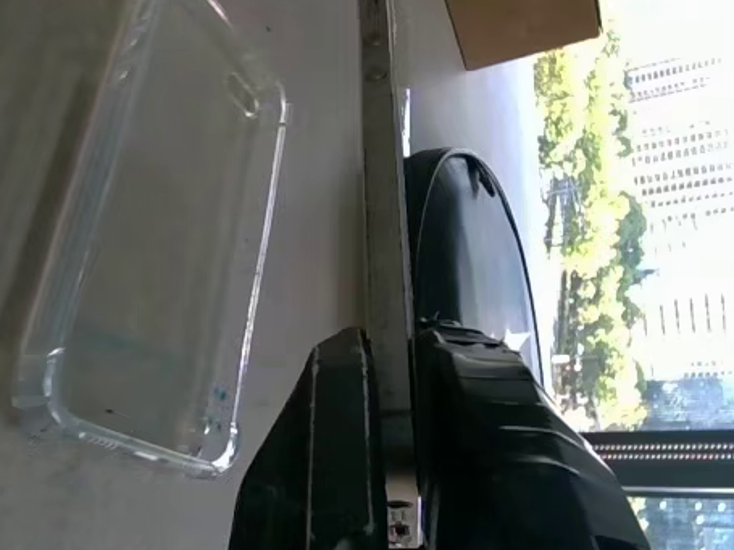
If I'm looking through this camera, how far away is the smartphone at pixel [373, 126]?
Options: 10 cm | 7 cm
10 cm
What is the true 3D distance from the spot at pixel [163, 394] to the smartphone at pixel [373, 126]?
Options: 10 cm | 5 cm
10 cm
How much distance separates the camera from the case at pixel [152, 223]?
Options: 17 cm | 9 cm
17 cm
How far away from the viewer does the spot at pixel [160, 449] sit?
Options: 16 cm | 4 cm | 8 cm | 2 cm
16 cm
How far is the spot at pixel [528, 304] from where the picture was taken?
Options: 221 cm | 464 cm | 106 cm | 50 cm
50 cm
